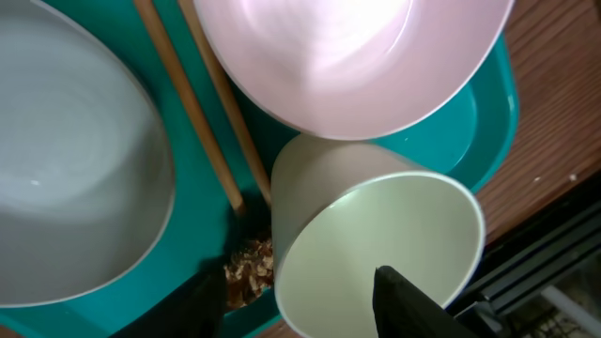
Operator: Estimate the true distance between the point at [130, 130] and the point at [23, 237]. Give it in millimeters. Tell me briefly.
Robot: approx 69 millimetres
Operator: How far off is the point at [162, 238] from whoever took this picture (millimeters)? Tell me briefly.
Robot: Roughly 176 millimetres from the viewpoint.
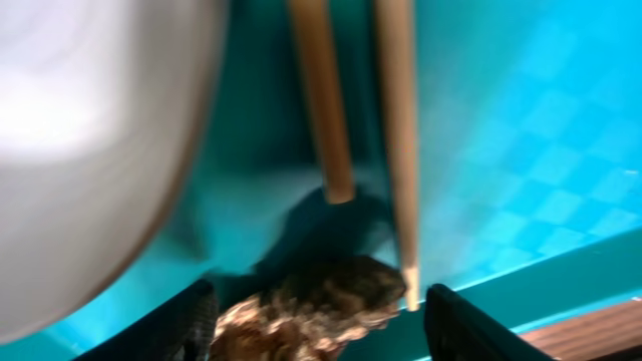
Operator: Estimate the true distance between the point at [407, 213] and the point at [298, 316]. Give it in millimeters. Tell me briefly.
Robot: approx 42 millimetres
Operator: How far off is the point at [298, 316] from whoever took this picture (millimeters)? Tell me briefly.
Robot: Roughly 88 millimetres from the viewpoint.
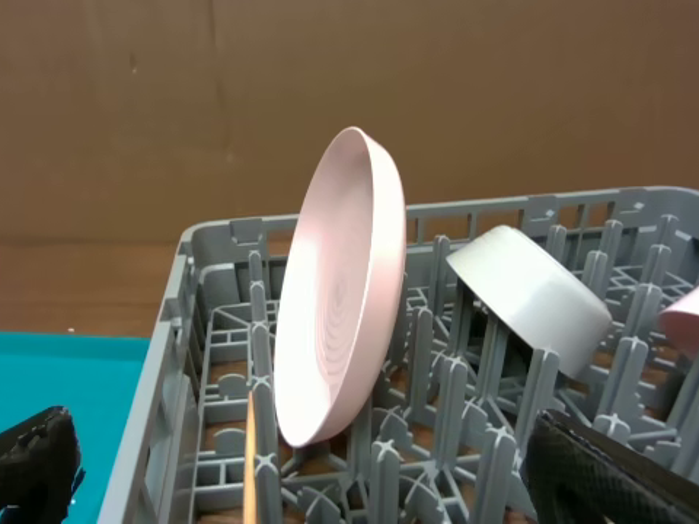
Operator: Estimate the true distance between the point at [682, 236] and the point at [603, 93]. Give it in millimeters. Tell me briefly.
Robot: approx 192 millimetres
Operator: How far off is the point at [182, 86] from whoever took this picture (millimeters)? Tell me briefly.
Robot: Roughly 542 millimetres from the viewpoint.
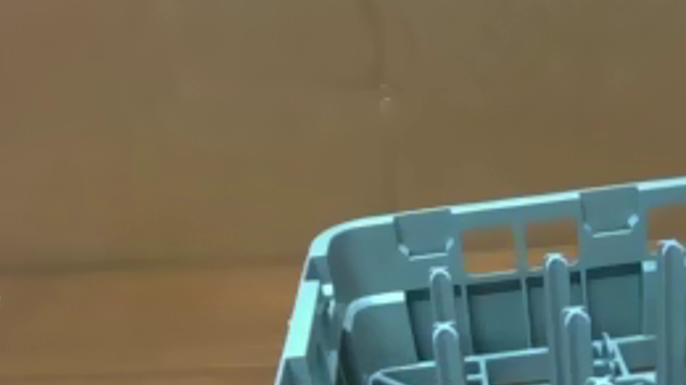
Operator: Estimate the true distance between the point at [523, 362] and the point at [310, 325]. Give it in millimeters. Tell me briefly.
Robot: approx 151 millimetres
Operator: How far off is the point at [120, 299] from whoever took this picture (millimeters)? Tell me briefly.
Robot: Roughly 664 millimetres from the viewpoint.
